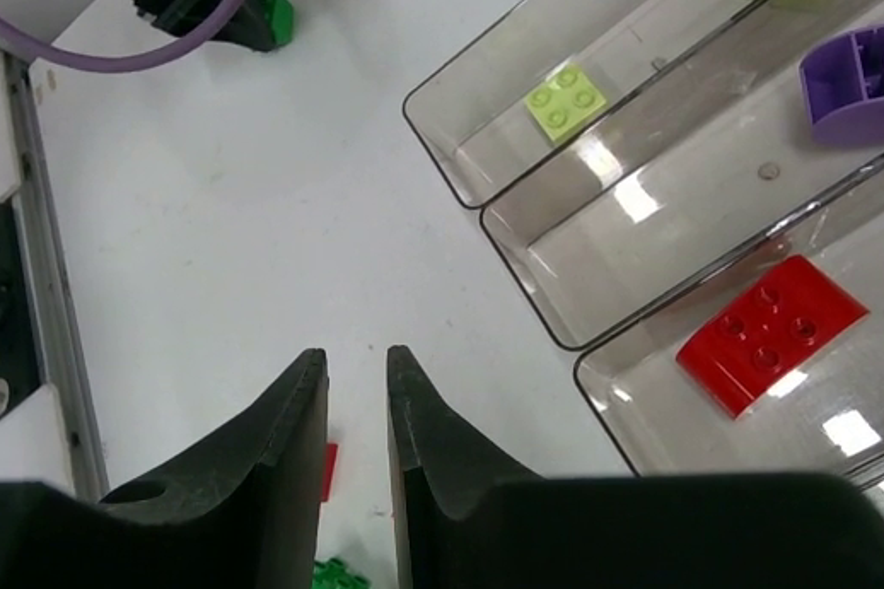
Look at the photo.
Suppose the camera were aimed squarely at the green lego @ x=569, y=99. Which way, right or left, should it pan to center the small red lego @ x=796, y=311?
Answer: right
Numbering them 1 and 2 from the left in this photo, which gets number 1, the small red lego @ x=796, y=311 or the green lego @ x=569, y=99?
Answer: the green lego
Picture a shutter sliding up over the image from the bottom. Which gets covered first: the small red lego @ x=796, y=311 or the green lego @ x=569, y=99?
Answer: the small red lego
